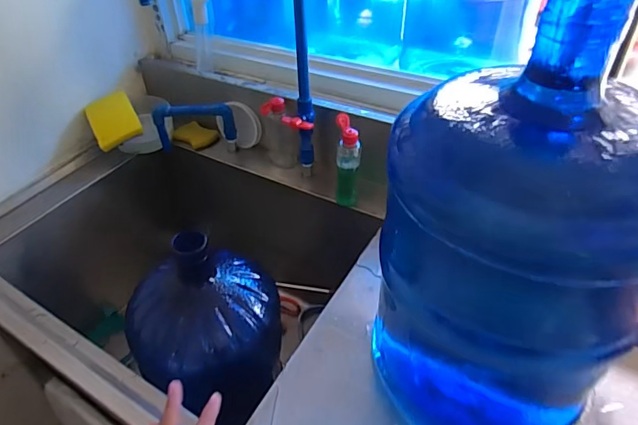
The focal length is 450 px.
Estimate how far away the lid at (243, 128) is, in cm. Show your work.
Edge pixels: (216, 117), (253, 147)
Actual size ~ 10.7 cm
Size in the image = sqrt((253 - 216)**2 + (147 - 117)**2) = 48 px
Distance from the camera = focal length * actual size / size in the image = 450 * 10.7 / 48 = 100.3 cm
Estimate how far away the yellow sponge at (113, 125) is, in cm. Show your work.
Edge pixels: (101, 97), (124, 143)
Actual size ~ 11.3 cm
Size in the image = sqrt((124 - 101)**2 + (143 - 97)**2) = 51 px
Distance from the camera = focal length * actual size / size in the image = 450 * 11.3 / 51 = 99.7 cm
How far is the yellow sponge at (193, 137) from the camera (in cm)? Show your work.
Edge pixels: (176, 128), (214, 144)
Actual size ~ 10.0 cm
Size in the image = sqrt((214 - 176)**2 + (144 - 128)**2) = 41 px
Distance from the camera = focal length * actual size / size in the image = 450 * 10.0 / 41 = 109.8 cm
